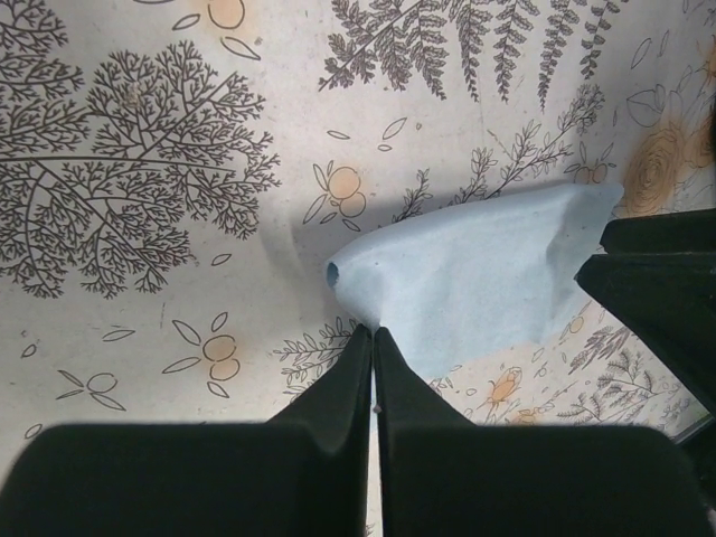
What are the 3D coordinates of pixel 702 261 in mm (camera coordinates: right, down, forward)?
(112, -2, 150)

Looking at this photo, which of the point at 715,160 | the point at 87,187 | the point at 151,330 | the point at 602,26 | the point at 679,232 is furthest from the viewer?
the point at 715,160

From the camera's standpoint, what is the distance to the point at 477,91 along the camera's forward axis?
0.149 meters

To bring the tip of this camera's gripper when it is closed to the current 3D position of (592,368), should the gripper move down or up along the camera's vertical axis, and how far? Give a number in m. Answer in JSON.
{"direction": "down", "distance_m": 0.034}

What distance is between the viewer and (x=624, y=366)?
27.0 centimetres

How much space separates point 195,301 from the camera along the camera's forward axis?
13.5 cm

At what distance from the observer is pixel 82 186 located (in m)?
0.112

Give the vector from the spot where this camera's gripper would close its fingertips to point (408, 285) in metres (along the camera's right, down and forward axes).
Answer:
(0.012, -0.014, 0.013)

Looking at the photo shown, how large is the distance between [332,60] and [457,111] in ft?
0.146

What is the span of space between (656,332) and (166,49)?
0.578 feet

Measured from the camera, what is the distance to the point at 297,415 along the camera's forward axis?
0.267 ft

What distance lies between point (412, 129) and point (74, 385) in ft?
0.385

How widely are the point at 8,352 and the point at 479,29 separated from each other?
153 mm

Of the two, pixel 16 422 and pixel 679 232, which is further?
pixel 679 232

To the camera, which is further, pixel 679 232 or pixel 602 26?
pixel 679 232

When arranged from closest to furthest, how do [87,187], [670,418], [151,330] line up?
[87,187] → [151,330] → [670,418]

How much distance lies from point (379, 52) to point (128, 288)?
91 mm

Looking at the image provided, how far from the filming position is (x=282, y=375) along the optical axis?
0.523 ft

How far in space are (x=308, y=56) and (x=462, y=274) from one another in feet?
0.301

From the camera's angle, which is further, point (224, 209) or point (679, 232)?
point (679, 232)

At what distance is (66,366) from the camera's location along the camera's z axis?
4.96 inches

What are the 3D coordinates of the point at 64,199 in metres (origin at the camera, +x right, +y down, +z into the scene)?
(-0.066, -0.016, 0.111)

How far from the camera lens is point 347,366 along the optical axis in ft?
0.358

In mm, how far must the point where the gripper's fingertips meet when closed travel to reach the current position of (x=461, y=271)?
45

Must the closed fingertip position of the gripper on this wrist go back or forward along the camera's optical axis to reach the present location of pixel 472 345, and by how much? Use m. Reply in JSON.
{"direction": "forward", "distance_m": 0.045}

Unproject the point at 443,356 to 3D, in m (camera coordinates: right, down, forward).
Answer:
(0.034, 0.035, 0.188)

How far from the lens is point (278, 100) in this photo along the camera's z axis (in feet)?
0.405
